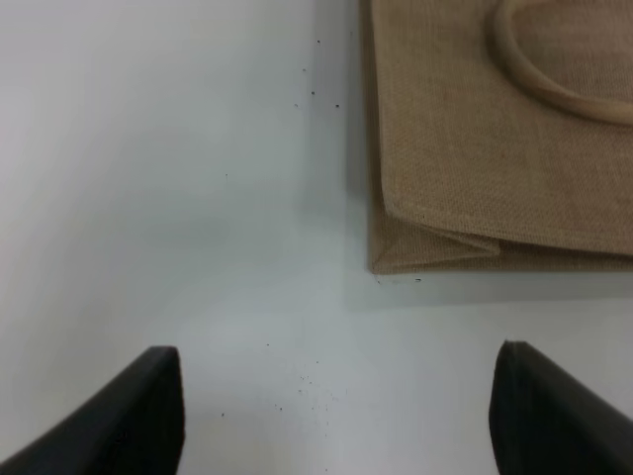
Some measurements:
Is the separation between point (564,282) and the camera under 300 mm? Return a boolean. False
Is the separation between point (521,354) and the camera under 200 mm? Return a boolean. True
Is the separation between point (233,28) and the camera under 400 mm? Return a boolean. False
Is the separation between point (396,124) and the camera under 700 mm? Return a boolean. True
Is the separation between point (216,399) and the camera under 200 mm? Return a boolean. False
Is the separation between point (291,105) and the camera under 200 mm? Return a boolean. False
